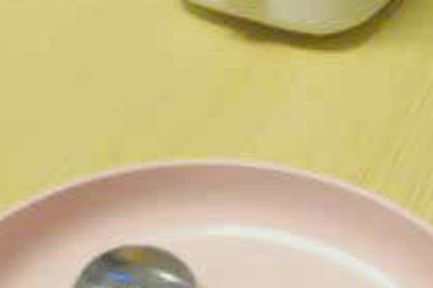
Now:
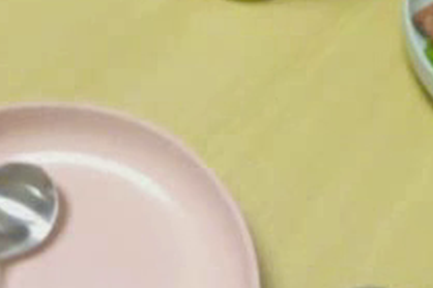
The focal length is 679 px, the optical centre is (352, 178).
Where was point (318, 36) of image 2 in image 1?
[423, 73]
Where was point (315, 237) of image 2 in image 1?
out of view
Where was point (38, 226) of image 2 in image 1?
out of view
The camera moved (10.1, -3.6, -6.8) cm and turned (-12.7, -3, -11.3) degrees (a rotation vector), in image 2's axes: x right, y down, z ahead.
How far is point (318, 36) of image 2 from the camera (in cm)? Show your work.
In image 1: (423, 73)
Lens distortion: too large to triangulate
Depth by eye ~ 41.7 cm
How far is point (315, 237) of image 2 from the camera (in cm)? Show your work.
In image 1: out of view, so can't triangulate
Depth by eye ~ 33.5 cm
